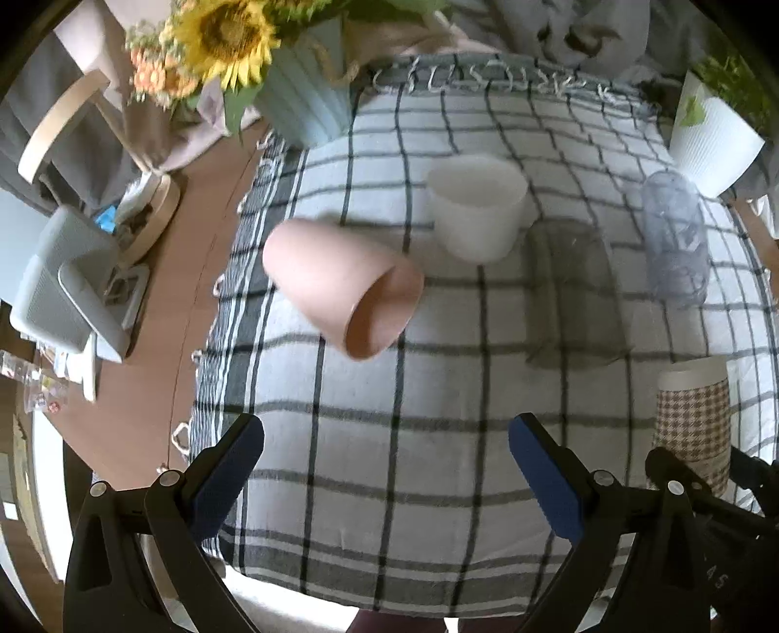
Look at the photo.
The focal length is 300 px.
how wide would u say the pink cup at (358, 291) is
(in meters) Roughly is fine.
About 0.06 meters.
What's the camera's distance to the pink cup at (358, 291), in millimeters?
I'd estimate 156 millimeters.
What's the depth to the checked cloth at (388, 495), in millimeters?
About 184 millimeters from the camera.
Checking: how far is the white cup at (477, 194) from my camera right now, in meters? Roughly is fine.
Roughly 0.17 meters from the viewpoint.
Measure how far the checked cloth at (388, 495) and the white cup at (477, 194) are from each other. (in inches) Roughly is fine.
Straight line: 8 inches.
